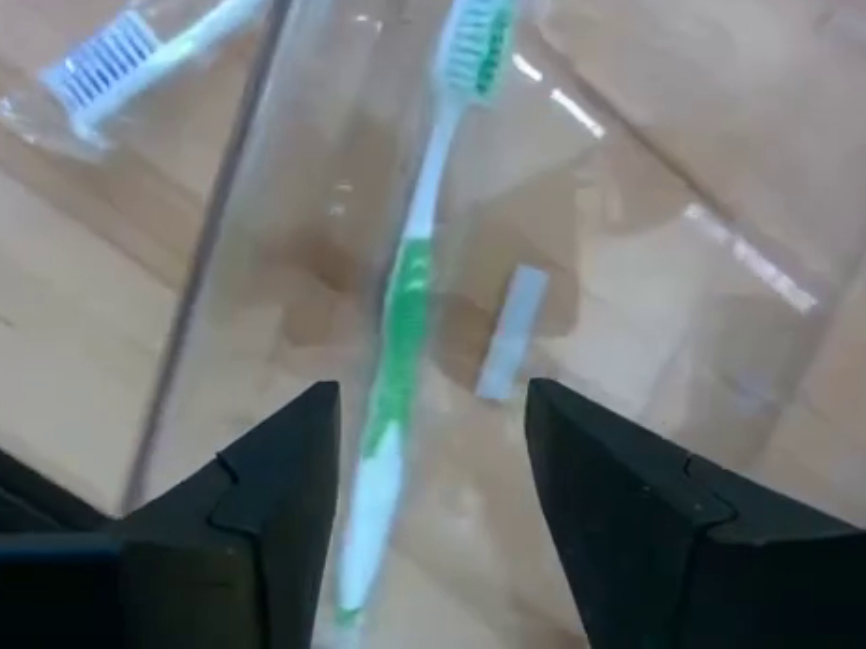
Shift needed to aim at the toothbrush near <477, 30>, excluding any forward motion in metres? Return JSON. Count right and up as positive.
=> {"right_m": 0.009, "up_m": 0.066}
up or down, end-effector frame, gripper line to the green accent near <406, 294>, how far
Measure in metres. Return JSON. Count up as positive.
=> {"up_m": 0.002}
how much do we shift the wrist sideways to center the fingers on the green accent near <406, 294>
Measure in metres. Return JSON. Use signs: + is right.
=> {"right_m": -0.006}
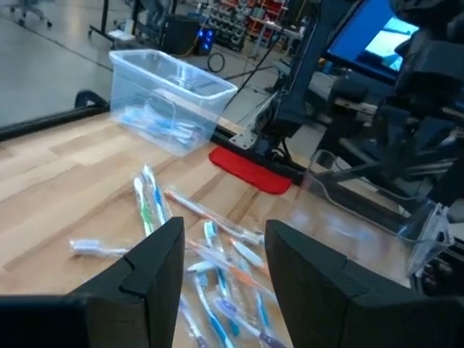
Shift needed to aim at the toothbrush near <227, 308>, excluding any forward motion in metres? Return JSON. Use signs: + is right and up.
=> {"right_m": 0.024, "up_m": -0.210}
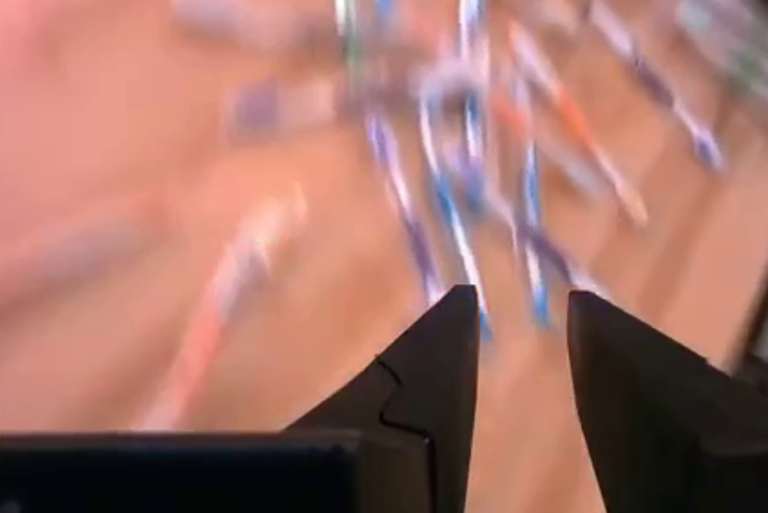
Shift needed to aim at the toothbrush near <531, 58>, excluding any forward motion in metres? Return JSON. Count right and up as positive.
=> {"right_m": 0.036, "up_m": 0.010}
